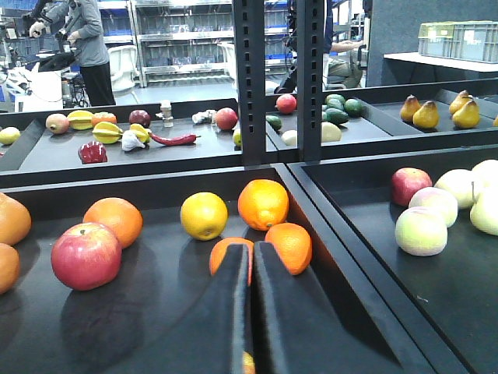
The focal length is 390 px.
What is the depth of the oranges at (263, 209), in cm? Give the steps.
Physical size: about 9.4 cm
Endpoints: (263, 179), (263, 231)
Apparent size = 231 - 179 = 52 px
Distance from the camera = focal length * physical size / apparent size = 390 * 9.4 / 52 = 70.5 cm
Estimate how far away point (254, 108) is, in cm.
81.4
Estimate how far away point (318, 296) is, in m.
0.544
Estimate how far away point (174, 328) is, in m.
0.074
